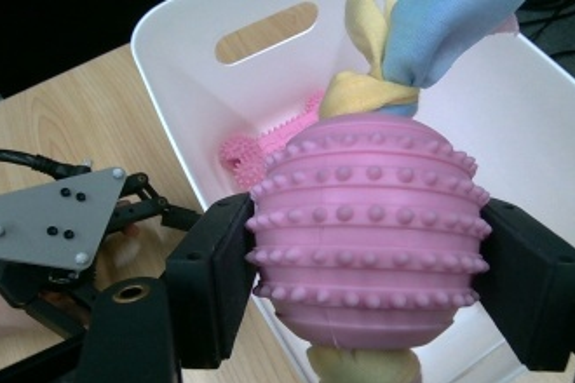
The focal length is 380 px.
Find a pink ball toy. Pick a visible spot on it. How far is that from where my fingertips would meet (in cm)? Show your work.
Where the fingertips would meet: pixel (360, 230), depth ~ 11.2 cm
Pink ball toy: pixel (370, 230), depth ~ 7.1 cm
Forward = object depth - fingertip depth = 7.1 - 11.2 = -4.1 cm
Right of the fingertips ~ -0.1 cm
Down from the fingertips ~ -0.2 cm
Distance = sqrt(forward**2 + right**2 + down**2) = sqrt((-4.1)**2 + (-0.1)**2 + (-0.2)**2) = 4.1 cm
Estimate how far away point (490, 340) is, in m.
0.211
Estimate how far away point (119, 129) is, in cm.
36.8
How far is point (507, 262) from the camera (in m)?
0.081
